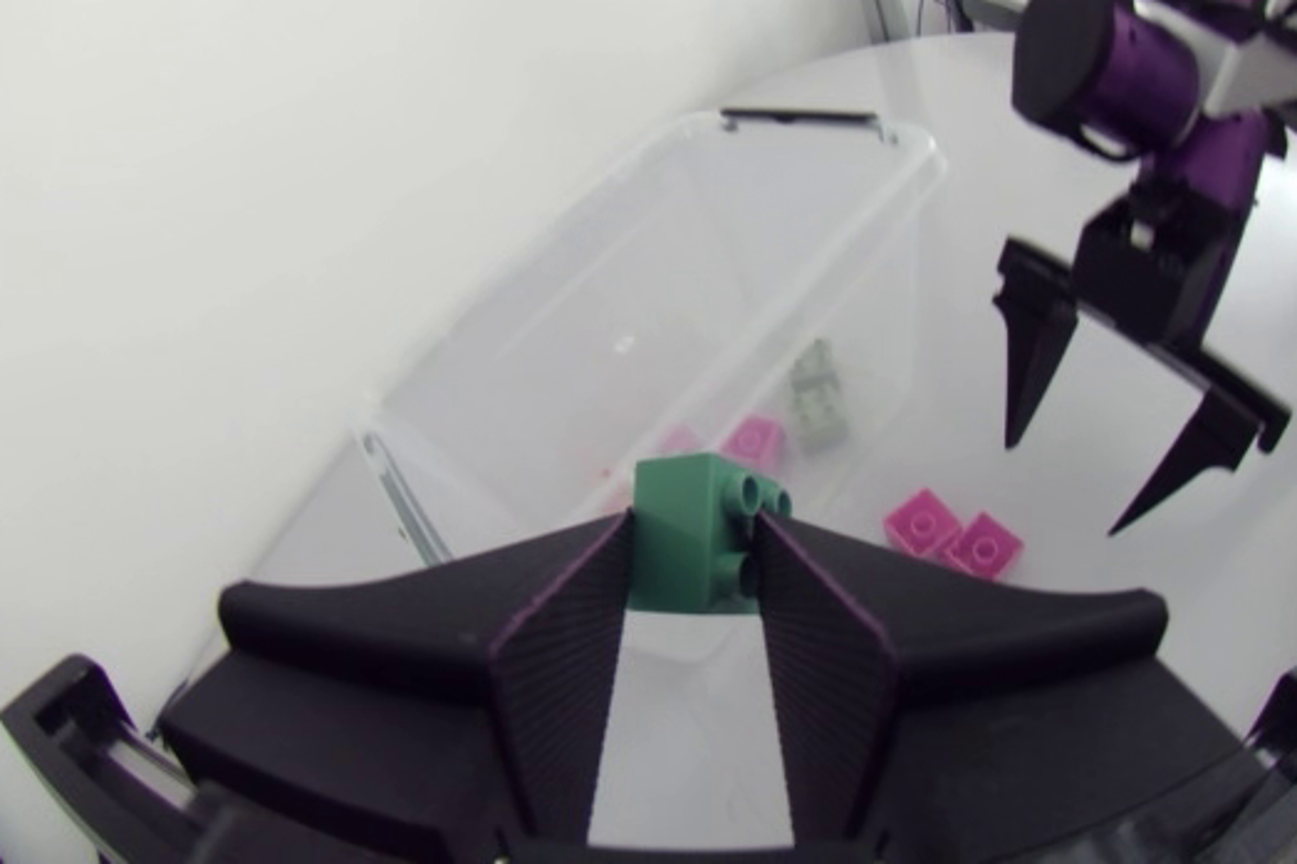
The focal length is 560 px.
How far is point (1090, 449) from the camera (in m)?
0.272
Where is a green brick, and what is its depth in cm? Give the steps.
Location: (701, 496)
Opposite edges: (706, 611), (714, 455)
Apparent size = √((714 - 706)² + (611 - 455)²) = 156 px
Real size ≈ 2.9 cm
Depth = focal length · real size / apparent size = 560 · 2.9 / 156 = 10.4 cm
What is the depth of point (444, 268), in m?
0.617
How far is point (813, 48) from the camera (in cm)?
103.6
